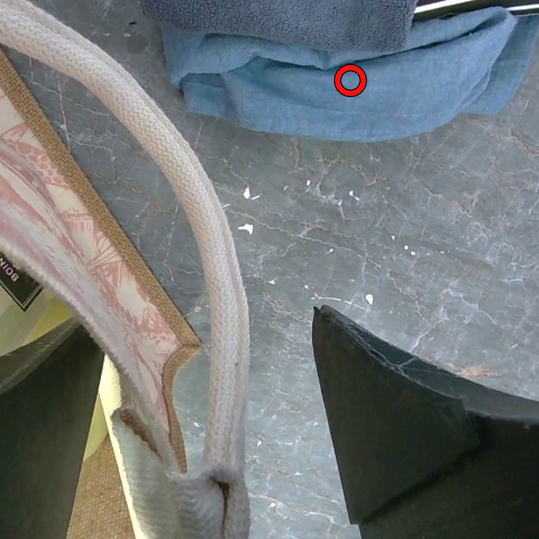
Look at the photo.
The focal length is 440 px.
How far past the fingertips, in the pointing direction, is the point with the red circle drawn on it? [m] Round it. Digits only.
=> 0.15
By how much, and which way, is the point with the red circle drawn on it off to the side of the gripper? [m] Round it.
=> right by 0.08
